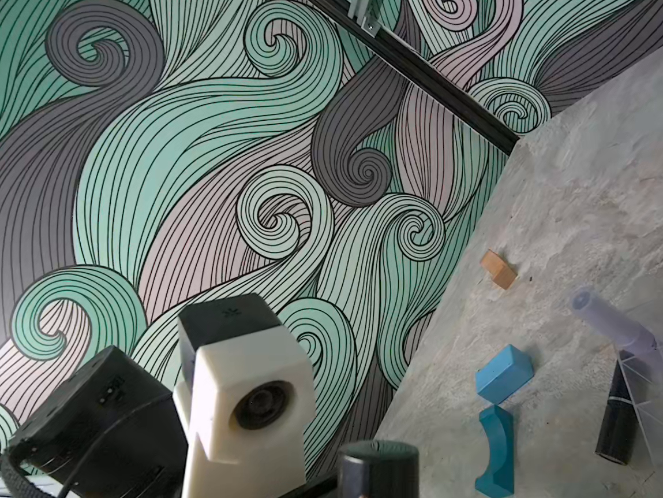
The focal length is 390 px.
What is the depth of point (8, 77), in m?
0.582
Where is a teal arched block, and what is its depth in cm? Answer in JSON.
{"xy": [498, 450], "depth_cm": 34.0}
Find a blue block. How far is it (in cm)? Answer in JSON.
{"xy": [504, 370], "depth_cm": 36.9}
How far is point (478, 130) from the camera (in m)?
0.775
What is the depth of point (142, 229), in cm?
62.3
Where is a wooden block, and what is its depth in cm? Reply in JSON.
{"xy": [498, 268], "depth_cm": 47.7}
